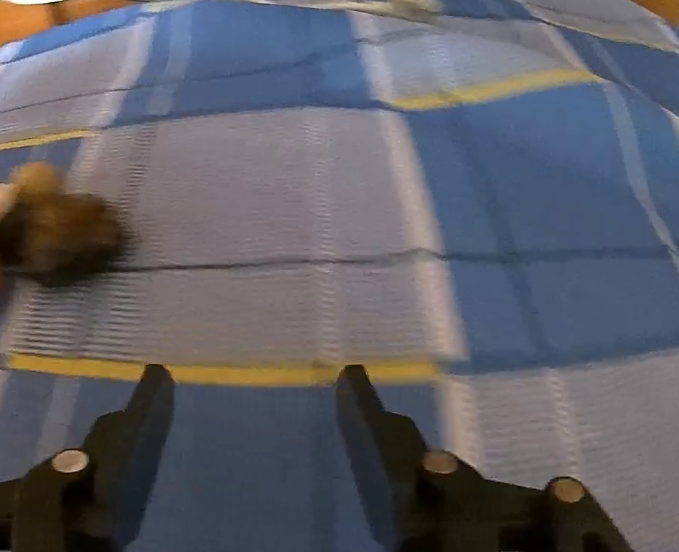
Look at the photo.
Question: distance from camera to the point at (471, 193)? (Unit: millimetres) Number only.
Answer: 199

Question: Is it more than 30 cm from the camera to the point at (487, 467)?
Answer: nope

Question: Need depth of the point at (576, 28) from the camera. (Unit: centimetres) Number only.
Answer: 32.3

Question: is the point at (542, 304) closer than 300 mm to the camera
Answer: yep

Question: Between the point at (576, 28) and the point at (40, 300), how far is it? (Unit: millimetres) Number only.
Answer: 450

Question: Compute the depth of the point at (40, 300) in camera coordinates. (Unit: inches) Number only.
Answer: 6.4

